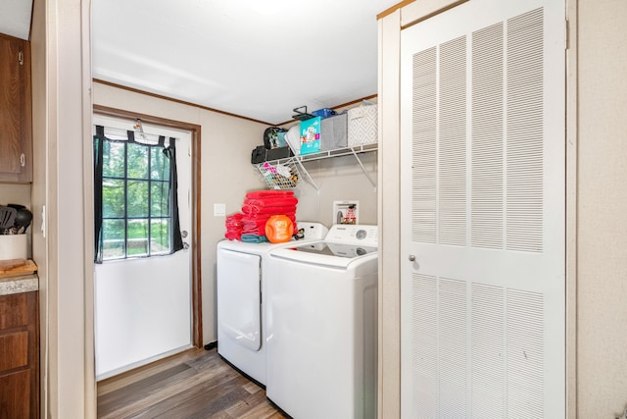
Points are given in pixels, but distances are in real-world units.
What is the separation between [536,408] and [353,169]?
1.84 metres

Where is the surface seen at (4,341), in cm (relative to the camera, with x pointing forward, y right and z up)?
(145, -155, -66)

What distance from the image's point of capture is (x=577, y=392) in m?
0.90

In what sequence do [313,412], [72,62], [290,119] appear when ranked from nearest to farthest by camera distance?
[72,62]
[313,412]
[290,119]

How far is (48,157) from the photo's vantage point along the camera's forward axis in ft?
2.71

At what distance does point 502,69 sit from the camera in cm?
104

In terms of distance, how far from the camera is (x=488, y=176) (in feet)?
3.52

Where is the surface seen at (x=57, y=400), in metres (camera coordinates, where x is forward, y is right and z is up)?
(0.77, -0.68, -0.51)

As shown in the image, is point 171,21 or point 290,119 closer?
point 171,21

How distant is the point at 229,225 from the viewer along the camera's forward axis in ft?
8.62

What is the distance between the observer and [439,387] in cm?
118

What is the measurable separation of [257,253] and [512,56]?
1.78m

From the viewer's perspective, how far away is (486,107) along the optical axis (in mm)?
1070

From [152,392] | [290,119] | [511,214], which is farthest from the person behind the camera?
[290,119]

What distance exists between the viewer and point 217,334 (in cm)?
276

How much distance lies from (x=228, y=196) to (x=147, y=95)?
1.06 m

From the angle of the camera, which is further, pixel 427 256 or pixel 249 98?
pixel 249 98

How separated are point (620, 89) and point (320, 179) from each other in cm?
206

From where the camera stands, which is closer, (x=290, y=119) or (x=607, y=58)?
(x=607, y=58)

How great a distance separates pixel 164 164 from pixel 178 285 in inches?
42.2

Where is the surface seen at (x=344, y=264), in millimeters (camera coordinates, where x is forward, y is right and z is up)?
(1518, 161, -286)

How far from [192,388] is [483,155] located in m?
2.38

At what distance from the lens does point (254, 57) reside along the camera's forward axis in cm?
175
